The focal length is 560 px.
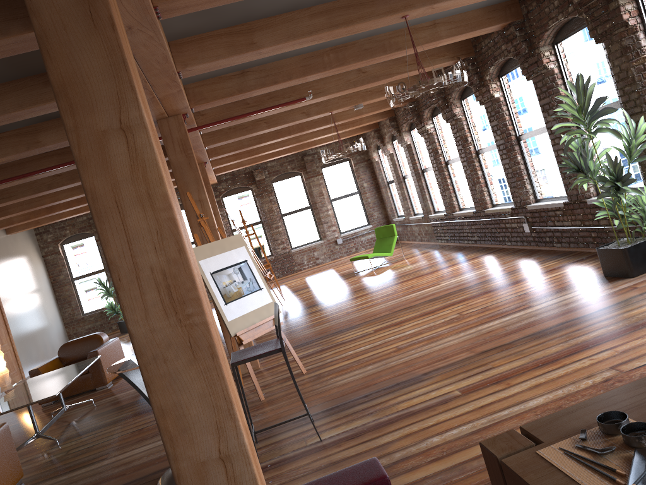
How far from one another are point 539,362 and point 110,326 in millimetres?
13250

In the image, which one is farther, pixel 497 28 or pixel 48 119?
pixel 497 28

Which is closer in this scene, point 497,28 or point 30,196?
point 497,28

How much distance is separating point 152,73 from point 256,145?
623 centimetres

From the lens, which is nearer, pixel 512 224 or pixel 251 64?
pixel 251 64

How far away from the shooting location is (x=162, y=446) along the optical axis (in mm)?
4832

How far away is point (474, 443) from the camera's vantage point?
10.6ft

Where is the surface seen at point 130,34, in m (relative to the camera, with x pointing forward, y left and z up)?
(3.82, 1.32, 1.24)

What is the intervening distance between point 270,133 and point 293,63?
4399mm

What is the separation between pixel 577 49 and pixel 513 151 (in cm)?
210

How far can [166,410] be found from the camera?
6.82 ft

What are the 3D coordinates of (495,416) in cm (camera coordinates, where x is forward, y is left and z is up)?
(350, -108, -125)

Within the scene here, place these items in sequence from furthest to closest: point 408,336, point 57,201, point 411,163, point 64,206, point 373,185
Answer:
1. point 373,185
2. point 411,163
3. point 64,206
4. point 57,201
5. point 408,336

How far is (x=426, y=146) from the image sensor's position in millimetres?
11741

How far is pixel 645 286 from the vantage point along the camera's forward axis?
203 inches

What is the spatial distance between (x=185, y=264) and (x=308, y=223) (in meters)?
14.0

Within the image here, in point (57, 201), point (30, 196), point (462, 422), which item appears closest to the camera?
point (462, 422)

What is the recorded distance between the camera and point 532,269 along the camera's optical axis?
287 inches

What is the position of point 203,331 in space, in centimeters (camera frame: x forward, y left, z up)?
(211, 45, -43)

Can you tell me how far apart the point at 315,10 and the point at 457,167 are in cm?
640

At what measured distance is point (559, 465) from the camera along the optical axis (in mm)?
1788

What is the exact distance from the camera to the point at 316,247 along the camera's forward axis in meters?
16.0

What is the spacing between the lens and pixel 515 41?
7.14 m
